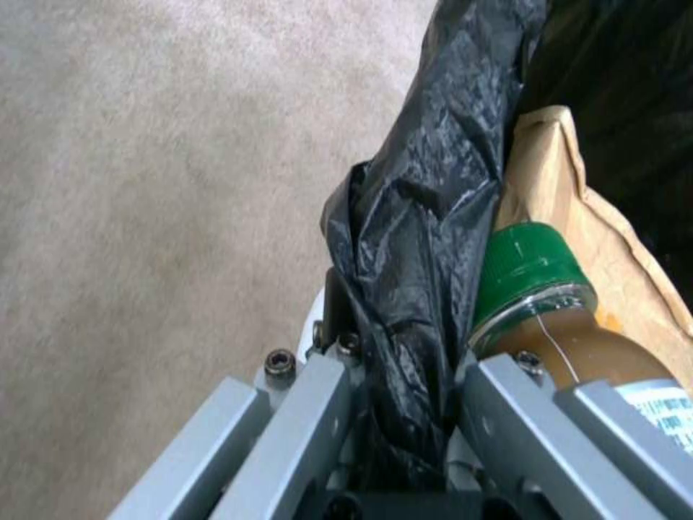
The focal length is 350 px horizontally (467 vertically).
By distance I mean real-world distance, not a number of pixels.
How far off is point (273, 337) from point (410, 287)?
0.443m

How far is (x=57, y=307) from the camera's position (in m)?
0.416

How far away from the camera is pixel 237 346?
48.8 centimetres

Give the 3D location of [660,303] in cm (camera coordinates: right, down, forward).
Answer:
(13.2, 1.5, 14.7)

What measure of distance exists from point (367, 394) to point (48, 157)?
56.4cm

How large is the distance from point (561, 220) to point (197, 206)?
0.498m

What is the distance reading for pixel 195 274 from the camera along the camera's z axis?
0.495 m

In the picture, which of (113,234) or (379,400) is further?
(113,234)

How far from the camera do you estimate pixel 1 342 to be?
0.385 metres

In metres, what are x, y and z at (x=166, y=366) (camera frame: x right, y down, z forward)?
(-0.229, 0.104, 0.444)

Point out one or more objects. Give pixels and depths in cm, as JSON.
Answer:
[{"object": "black bag", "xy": [419, 239], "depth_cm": 9.6}]

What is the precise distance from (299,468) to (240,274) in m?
0.482

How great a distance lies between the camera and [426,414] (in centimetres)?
8.9

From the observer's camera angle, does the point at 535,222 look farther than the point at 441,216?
Yes

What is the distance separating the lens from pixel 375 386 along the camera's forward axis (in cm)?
9.2

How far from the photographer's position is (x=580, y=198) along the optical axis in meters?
0.148

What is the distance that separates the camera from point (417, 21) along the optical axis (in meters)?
0.953

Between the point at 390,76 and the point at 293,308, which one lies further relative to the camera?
the point at 390,76
